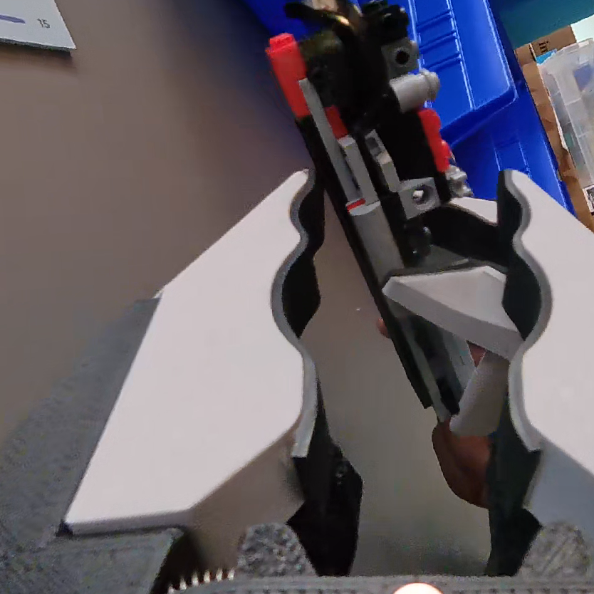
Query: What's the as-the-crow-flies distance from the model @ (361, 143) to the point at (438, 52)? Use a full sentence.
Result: The model @ (361, 143) and the point at (438, 52) sit about 0.26 meters from each other.
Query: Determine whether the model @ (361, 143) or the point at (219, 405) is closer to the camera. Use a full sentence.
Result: Depth-wise, of the model @ (361, 143) and the point at (219, 405), the nearer is the point at (219, 405).
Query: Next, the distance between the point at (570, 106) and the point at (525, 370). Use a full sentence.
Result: In the real scene, the point at (570, 106) and the point at (525, 370) are separated by 1.73 meters, point to point.
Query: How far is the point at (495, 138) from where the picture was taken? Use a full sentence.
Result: The distance between the camera and the point at (495, 138) comes out to 0.57 meters.
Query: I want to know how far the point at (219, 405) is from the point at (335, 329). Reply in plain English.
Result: Straight-line distance, the point at (219, 405) to the point at (335, 329): 0.19 meters.
